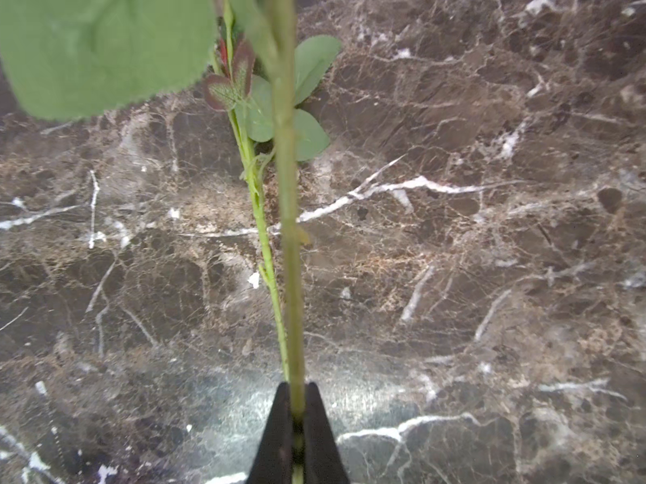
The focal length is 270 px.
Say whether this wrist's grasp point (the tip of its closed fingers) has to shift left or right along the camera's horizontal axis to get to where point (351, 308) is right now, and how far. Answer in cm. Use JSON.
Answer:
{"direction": "right", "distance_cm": 3.0}

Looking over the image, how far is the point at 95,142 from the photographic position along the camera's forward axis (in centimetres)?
18.9

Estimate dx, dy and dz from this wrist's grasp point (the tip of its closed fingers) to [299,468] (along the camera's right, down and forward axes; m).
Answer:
(0.003, 0.005, -0.023)

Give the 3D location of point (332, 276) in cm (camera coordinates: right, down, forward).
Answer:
(0.6, 2.4, 20.3)

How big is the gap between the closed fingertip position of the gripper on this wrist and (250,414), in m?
0.14

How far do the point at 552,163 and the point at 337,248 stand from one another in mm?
162

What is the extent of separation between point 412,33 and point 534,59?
0.09 m

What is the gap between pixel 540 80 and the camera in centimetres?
20.9

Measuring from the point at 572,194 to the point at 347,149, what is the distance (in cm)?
16.1

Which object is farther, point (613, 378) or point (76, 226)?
point (613, 378)

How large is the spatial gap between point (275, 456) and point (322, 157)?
0.568ft

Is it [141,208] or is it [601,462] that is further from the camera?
[601,462]

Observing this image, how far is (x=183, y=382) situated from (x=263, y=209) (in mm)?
139

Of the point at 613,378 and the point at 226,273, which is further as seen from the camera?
the point at 613,378

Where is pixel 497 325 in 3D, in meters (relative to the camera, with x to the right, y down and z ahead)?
(0.124, 0.057, 0.212)

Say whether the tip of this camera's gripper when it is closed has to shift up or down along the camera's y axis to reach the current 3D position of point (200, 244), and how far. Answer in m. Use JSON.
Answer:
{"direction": "up", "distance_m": 0.049}

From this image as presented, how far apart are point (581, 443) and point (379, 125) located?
26.1cm

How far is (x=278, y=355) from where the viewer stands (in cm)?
20.2

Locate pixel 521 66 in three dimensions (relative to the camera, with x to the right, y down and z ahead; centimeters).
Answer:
(13.8, -11.6, 20.8)

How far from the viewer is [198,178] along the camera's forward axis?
195 mm

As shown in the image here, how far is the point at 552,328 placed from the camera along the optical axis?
214mm

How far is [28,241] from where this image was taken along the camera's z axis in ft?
0.61

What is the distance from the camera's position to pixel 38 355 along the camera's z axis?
7.49 inches

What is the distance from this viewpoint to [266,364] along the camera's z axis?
0.20 meters

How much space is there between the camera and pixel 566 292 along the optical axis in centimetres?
21.4
